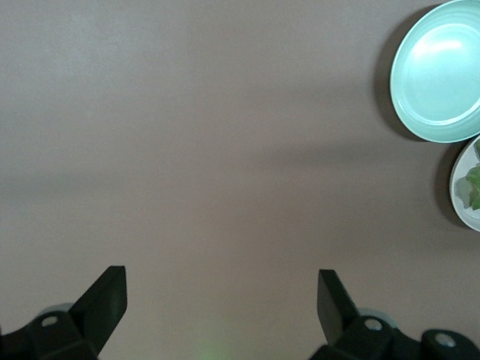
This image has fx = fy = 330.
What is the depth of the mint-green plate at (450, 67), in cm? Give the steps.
True size ≈ 19.5 cm
Edges: (449, 2), (449, 141)
Size in the image = 141 - 2 = 139 px
Distance from the camera = focal length · true size / size in the image = 330 · 19.5 / 139 = 46.3 cm
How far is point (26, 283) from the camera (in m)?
0.530
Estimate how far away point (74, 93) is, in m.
0.449
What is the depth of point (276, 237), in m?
0.539
